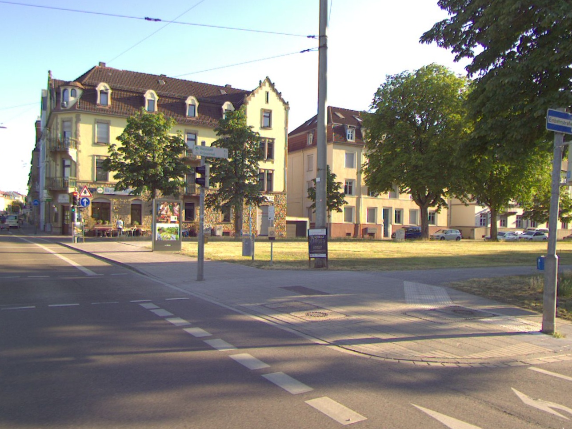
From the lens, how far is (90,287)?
9.78m

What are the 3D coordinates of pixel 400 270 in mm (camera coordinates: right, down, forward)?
(3632, 1733, 14283)

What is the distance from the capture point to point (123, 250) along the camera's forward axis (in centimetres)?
2039

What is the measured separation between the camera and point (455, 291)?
10412mm

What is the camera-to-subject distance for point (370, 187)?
49.9 meters

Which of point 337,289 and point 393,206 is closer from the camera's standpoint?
point 337,289

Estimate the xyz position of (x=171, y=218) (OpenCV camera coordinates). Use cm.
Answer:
(-545, 19, 2038)

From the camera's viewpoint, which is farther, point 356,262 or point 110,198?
point 110,198

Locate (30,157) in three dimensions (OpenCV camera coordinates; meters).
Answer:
(-39.22, -8.50, 64.42)

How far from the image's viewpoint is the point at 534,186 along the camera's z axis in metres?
42.0

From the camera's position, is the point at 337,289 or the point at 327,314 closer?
the point at 327,314

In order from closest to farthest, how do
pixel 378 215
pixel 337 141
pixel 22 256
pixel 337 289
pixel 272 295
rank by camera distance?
pixel 272 295, pixel 337 289, pixel 22 256, pixel 337 141, pixel 378 215

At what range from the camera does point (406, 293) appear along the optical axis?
33.2 ft

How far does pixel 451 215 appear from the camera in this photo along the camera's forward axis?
70444mm

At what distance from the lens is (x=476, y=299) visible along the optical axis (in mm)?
9606

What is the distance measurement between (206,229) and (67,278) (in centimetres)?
3511

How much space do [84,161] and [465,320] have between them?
40.0 m

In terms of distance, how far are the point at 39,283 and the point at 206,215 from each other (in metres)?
36.8

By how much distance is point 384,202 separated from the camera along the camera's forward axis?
58898mm

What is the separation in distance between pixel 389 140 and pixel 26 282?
35.9 meters

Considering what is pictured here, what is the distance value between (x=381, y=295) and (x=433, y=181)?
106 feet

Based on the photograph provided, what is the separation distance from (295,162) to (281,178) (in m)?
11.0

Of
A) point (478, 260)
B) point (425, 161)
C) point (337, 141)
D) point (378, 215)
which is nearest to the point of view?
point (478, 260)
